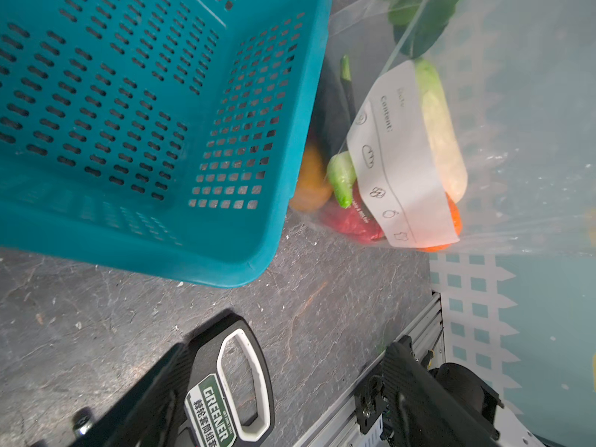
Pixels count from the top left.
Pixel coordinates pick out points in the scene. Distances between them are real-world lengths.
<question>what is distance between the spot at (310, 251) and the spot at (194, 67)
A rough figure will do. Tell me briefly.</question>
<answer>It's about 0.24 meters.</answer>
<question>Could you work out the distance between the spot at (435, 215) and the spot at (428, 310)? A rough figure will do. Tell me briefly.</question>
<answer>About 0.54 meters apart.</answer>
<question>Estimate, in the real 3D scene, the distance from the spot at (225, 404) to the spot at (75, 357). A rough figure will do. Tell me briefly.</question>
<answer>About 0.13 meters, straight-line.</answer>
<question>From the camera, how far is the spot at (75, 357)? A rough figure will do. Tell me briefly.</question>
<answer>0.17 meters, roughly.</answer>
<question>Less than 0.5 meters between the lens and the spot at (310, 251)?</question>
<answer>yep</answer>
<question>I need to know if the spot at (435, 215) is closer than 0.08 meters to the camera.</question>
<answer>nope</answer>
